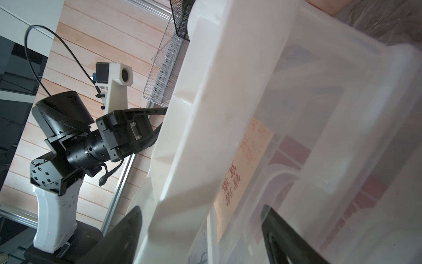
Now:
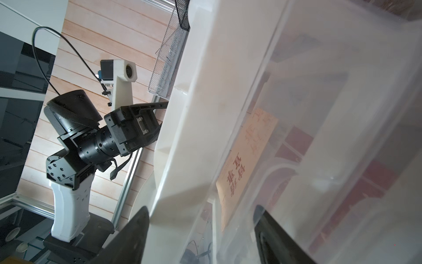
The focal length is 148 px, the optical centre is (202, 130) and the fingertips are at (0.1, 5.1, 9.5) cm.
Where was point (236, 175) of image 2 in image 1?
[231, 184]
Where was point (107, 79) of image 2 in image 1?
[102, 82]
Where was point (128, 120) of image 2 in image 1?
[120, 124]
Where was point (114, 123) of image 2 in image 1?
[106, 127]
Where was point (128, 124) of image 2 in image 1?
[120, 129]
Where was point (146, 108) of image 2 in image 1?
[140, 113]
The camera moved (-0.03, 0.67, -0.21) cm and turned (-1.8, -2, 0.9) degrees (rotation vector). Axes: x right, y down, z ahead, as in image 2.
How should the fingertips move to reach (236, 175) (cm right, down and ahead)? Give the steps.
Same point in image 1: (231, 184)
Lens distortion: small, but non-square pixels can throw off triangulation
Estimated depth ≈ 12.3 cm
Right of the camera ≈ 2.8 cm
Down from the camera ≈ 3.5 cm
Offset = (right, down, depth) - fingertips = (2.8, 3.5, 12.3) - (0.1, 5.1, 9.5) = (2.7, -1.6, 2.8) cm
If I closed now, would that point be between the fingertips? no
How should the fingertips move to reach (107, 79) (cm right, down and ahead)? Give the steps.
Same point in image 1: (102, 82)
Lens distortion: small
Corrected for the turn = (102, 82) rotated by (1.8, 2, -0.9) degrees = (108, 79)
Shift in x = 108 - 107 = 1 px, too small to triangulate
Estimated depth ≈ 24.0 cm
Right of the camera ≈ -15.5 cm
Down from the camera ≈ -7.7 cm
Offset = (right, down, depth) - fingertips = (-15.5, -7.7, 24.0) - (0.1, 5.1, 9.5) = (-15.6, -12.8, 14.5) cm
If I closed now, would that point be between the fingertips? no
